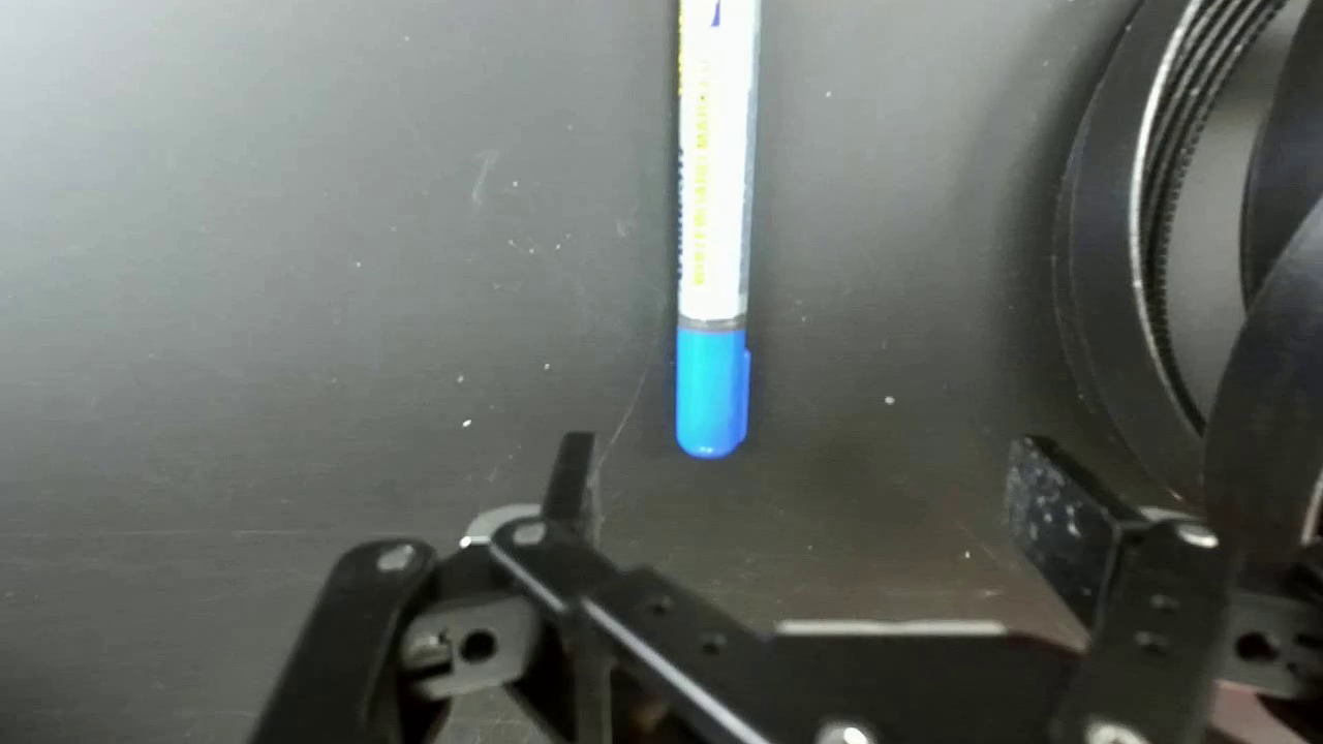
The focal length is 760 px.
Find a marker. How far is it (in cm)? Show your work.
Position in the image: (728, 182)
Edge pixels: (680, 227), (750, 229)
Size in pixels = √((750 − 680)² + (229 − 227)²) = 70 px
Actual size ≈ 1.8 cm
Distance from the camera = focal length × actual size / size in pixels = 760 × 1.8 / 70 = 19.5 cm
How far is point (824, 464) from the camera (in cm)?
22.5
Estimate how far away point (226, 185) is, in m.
0.190
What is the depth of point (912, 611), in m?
0.242
